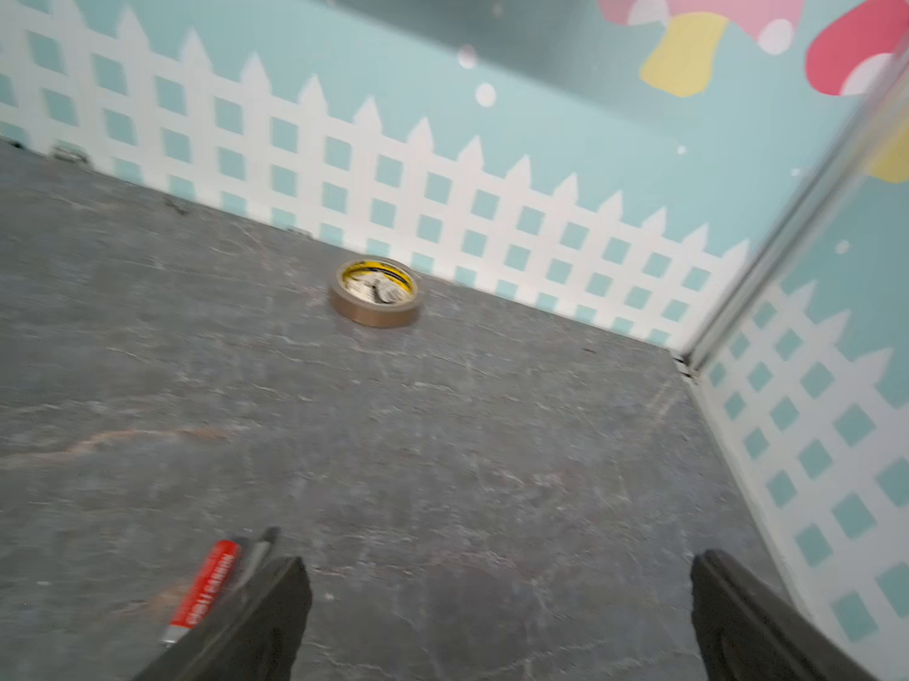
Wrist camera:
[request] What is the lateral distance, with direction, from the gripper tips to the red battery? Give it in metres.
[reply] 0.153 left
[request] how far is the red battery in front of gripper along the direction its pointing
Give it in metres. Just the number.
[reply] 0.092
